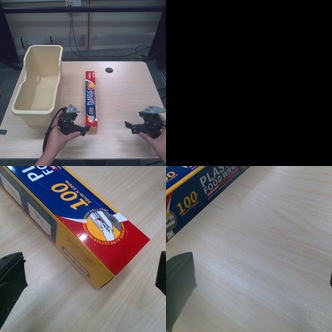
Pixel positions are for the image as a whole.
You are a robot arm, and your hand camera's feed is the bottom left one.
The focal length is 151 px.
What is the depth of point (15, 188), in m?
0.16
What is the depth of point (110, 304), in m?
0.15
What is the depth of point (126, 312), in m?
0.15
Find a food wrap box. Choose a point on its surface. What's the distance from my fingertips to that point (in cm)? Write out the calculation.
Where the fingertips would meet: at (89, 258), depth ≈ 11.4 cm
Food wrap box: at (81, 224), depth ≈ 12.7 cm
Forward = object depth − fingertip depth = 12.7 − 11.4 = 1.3 cm
Right of the fingertips ≈ -0.5 cm
Down from the fingertips ≈ -2.8 cm
Straight-line distance = √(forward² + right² + down²) = √(1.3² + (-0.5)² + (-2.8)²) = 3.1 cm
